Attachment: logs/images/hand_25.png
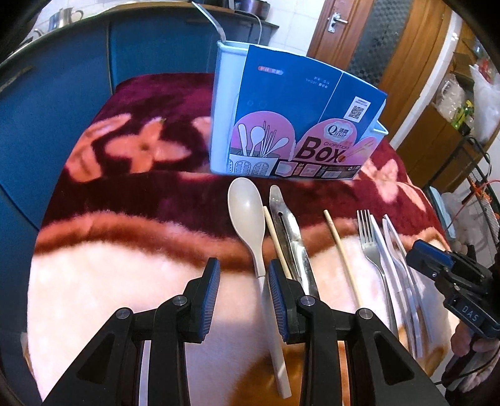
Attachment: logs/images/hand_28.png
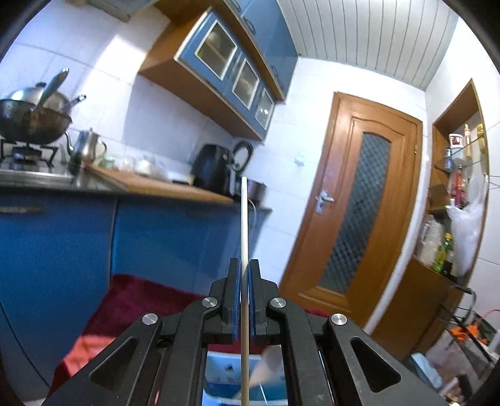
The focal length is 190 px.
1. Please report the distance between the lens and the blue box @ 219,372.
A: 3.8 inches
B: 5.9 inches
B
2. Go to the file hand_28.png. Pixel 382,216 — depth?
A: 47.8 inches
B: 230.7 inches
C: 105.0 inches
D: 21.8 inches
A
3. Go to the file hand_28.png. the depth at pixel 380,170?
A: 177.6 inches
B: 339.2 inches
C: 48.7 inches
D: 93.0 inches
C
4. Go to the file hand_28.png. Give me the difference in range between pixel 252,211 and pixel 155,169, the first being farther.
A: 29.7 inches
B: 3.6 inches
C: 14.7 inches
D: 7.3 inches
C
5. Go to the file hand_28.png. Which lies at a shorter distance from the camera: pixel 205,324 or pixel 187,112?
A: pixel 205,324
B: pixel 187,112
A
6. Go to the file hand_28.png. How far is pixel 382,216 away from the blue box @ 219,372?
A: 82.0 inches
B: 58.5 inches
B
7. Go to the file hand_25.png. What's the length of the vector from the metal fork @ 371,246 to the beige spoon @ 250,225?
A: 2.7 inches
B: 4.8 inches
B
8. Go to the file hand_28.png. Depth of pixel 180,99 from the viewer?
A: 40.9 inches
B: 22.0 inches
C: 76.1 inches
A
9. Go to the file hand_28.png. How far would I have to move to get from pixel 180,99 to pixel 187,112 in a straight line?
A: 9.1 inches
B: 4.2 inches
B
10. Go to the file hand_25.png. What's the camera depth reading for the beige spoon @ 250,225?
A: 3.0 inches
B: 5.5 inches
B
